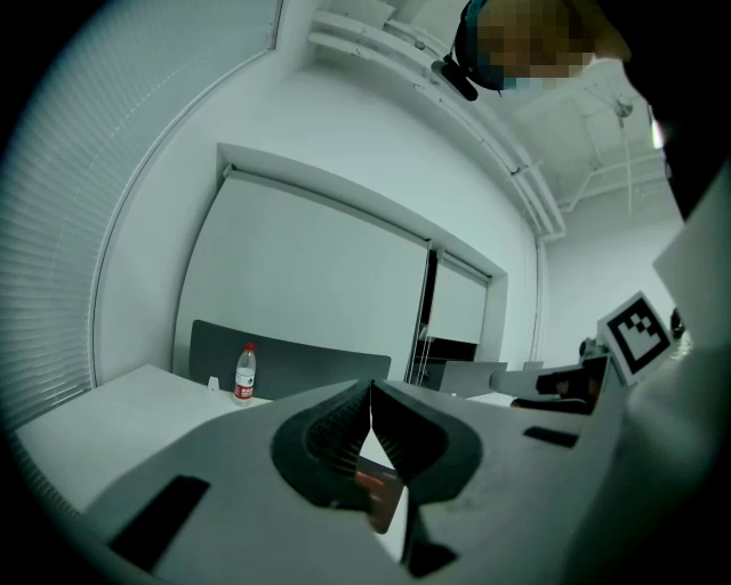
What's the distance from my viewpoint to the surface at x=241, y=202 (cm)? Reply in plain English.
I'd estimate 67.6 cm.

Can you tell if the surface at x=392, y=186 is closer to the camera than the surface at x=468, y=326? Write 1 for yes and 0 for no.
1

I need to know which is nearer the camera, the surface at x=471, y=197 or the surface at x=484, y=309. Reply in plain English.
the surface at x=471, y=197

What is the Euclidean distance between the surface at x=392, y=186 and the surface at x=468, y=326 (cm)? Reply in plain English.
I'd say 120.5 cm.

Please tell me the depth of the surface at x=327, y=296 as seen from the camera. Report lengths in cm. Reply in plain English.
Close to 82.0 cm.

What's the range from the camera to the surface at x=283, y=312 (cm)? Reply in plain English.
Estimated at 73.7 cm.

